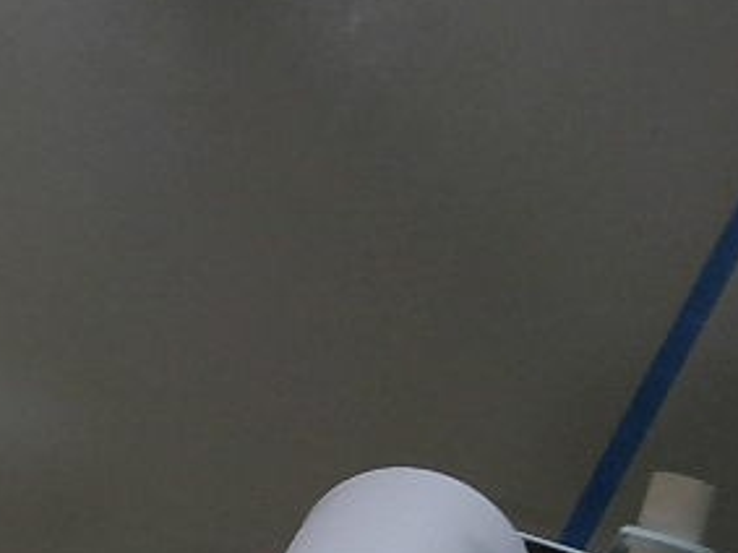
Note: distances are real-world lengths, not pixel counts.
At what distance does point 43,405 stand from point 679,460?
0.816ft

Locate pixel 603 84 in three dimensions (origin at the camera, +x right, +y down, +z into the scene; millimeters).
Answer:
(91, -75, 493)

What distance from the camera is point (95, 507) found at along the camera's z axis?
472mm

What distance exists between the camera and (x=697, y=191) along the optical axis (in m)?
0.476

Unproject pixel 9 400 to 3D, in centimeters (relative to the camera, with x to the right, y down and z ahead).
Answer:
(-14.9, 5.1, 48.9)

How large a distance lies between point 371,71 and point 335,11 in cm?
3.3

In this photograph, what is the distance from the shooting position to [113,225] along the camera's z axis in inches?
19.89

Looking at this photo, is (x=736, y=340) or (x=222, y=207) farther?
(x=222, y=207)

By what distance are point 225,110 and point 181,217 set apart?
50 mm

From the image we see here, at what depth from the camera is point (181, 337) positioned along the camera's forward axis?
1.598 feet

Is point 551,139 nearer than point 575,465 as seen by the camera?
No

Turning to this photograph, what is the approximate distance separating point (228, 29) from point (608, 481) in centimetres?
24.5

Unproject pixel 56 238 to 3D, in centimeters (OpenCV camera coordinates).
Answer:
(-13.3, -1.6, 50.7)

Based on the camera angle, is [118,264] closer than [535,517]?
No

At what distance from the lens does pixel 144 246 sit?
0.501 meters

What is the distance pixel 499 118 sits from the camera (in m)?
0.496

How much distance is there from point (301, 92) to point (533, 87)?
0.094 m

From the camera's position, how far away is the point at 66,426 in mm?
483

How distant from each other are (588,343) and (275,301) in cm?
12.2

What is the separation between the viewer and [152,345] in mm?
488

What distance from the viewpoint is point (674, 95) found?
48.8 cm
